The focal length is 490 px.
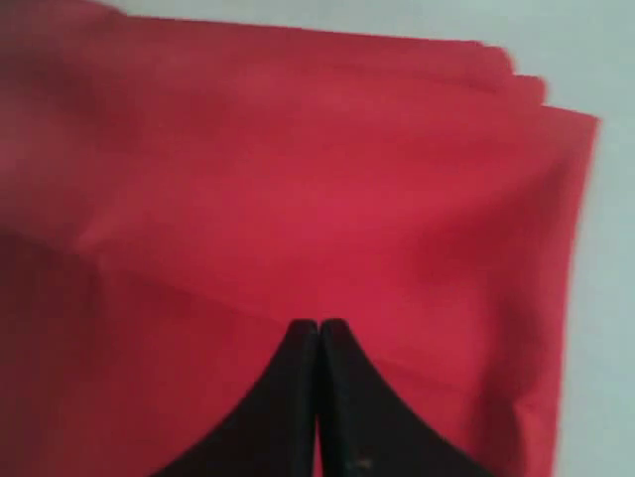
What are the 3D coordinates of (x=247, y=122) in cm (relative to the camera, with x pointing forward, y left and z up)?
(25.7, 3.6, 5.0)

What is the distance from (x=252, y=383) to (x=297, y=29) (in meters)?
0.187

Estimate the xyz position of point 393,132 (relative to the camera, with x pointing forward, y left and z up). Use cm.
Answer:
(24.6, -3.9, 4.3)

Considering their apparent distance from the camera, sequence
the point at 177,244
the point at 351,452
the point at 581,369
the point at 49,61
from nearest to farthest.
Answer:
the point at 351,452 → the point at 581,369 → the point at 177,244 → the point at 49,61

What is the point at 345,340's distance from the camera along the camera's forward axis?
10.3 centimetres

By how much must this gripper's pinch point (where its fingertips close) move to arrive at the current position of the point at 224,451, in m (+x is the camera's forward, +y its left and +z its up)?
(-0.055, 0.014, 0.003)

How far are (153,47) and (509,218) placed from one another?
211 mm

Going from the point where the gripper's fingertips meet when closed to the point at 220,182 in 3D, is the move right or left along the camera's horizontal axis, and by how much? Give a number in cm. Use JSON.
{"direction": "left", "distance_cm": 5.0}

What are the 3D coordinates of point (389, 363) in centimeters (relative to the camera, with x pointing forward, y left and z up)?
(21.3, -3.2, -6.2)

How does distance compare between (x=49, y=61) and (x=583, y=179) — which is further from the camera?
(x=49, y=61)

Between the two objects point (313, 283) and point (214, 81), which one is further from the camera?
point (214, 81)

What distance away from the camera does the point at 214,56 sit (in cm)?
27.1

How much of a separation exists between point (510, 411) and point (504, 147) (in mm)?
119

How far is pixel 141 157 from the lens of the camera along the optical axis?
0.257 metres

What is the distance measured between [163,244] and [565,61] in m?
0.223

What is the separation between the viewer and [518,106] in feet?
0.804

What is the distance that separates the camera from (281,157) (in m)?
0.248

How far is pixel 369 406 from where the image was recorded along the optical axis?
0.259ft

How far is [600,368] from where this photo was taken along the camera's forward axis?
0.673 ft

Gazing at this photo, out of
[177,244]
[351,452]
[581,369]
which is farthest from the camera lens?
[177,244]

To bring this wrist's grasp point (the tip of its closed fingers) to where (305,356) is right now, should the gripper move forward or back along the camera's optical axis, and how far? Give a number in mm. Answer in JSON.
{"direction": "back", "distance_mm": 25}

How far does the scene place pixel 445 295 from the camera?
0.219m

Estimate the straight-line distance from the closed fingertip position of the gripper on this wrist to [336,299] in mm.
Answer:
103

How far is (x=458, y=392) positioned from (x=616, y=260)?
91 millimetres

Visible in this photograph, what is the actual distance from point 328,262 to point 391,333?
0.139ft

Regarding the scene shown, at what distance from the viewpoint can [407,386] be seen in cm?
20.9

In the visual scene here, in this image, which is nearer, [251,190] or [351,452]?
[351,452]
